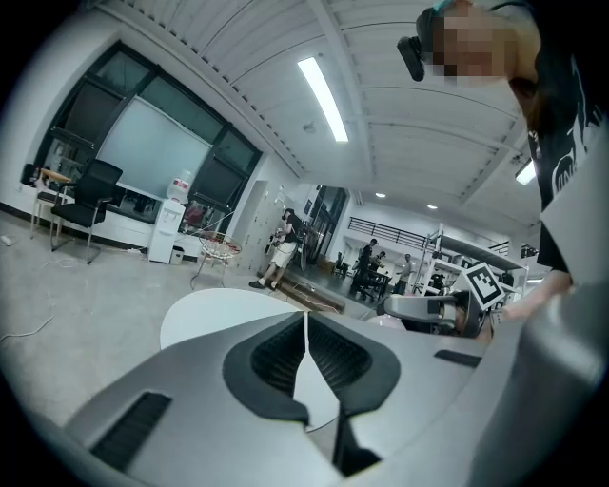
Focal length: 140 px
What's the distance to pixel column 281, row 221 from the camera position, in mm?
~3073 mm
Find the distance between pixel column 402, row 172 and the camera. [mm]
~2270 mm
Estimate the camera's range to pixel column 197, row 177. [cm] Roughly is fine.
~201 cm
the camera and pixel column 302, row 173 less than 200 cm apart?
nope
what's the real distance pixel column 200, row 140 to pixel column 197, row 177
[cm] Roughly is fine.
~66 cm
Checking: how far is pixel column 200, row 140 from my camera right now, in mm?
~1829 mm
